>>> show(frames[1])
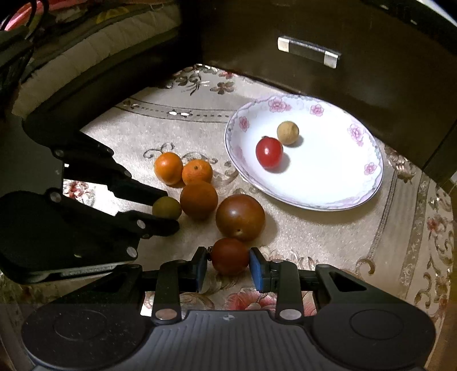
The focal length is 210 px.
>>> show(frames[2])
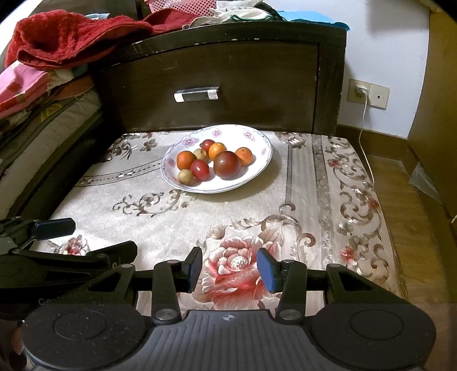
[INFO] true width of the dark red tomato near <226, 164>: 4.0 cm.
